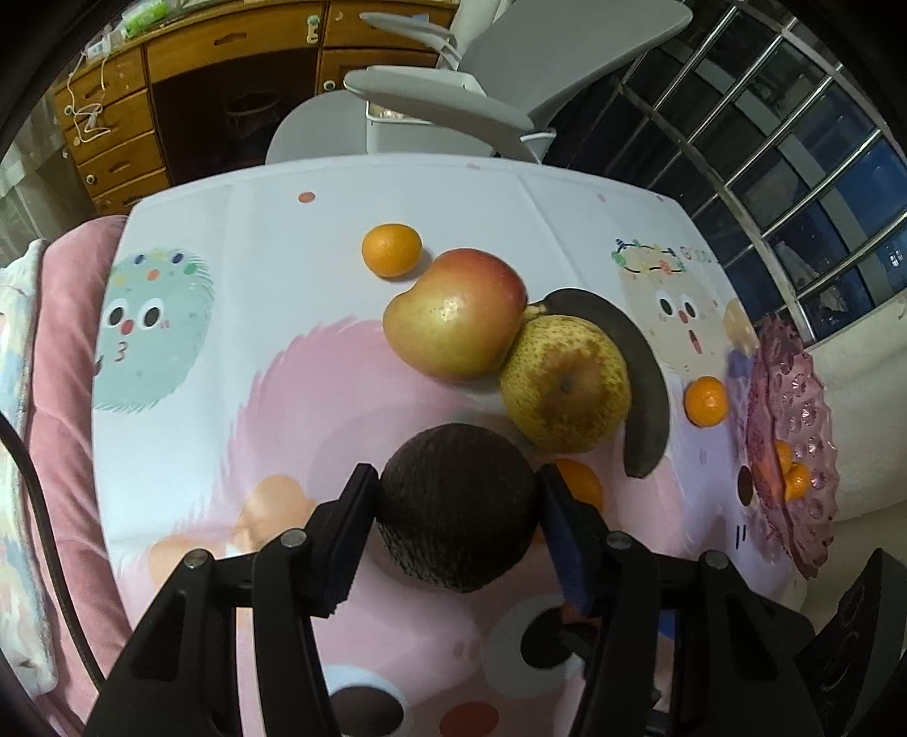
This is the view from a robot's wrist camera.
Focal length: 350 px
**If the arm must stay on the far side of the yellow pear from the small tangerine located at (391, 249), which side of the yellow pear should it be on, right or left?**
Right

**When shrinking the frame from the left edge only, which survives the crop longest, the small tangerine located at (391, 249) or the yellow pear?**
The yellow pear

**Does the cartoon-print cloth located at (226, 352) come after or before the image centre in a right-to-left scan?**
After

